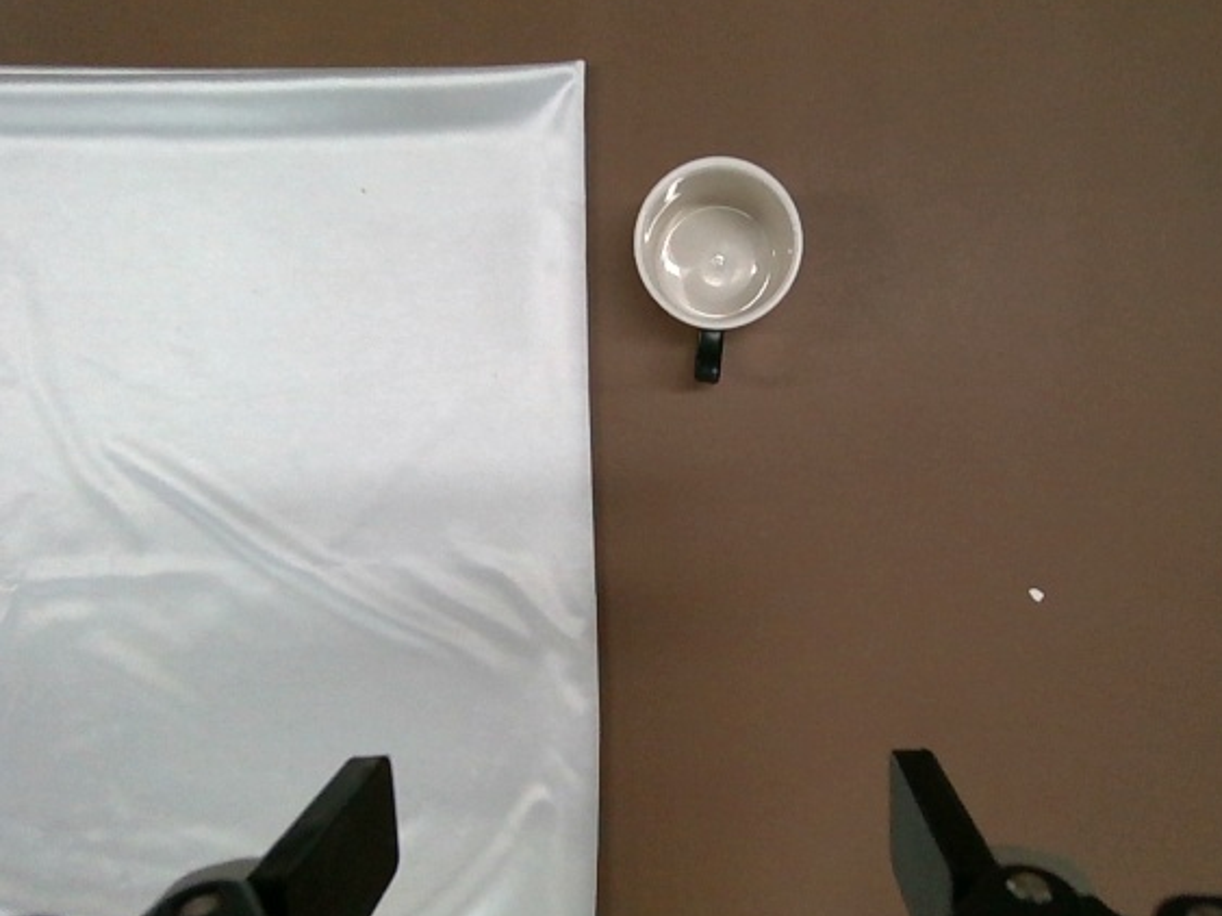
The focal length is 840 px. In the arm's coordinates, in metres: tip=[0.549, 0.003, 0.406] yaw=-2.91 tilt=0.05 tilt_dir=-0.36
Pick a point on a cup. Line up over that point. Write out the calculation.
Cup: pixel (717, 244)
Spot straight below the gripper: (705, 494)
Error right in the image ≈ 0.011 m
Error up in the image ≈ 0.167 m
Image right, in the arm's axes = (cos(yaw), sin(yaw)) = (cos(-2.91), sin(-2.91)) = (-0.973, -0.230)
Image up, in the arm's axes = (-sin(yaw), cos(yaw)) = (0.230, -0.973)
Move = error right · image right + error up · image up = 0.011 · (-0.973, -0.230) + 0.167 · (0.230, -0.973) = (0.028, -0.165) m
Goal = tip + move = (0.549, 0.003) + (0.028, -0.165) = (0.577, -0.162) m
Distance to move = √(0.028² + (-0.165)²) = 0.167 m
Already lined up (within 0.02 m)? 0.167 ≥ 0.02, so no
